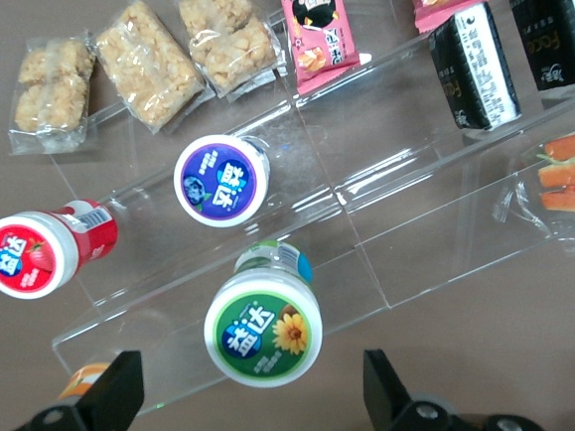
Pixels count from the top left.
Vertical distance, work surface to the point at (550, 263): 0.000 metres
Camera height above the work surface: 0.392 metres
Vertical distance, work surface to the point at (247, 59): 0.058 metres
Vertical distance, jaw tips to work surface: 0.250 metres
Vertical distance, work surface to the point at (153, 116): 0.050 metres
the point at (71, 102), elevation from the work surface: 0.042 metres
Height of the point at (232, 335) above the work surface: 0.232 metres
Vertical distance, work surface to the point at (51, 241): 0.170 metres
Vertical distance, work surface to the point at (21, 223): 0.170 metres
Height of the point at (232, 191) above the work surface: 0.170 metres
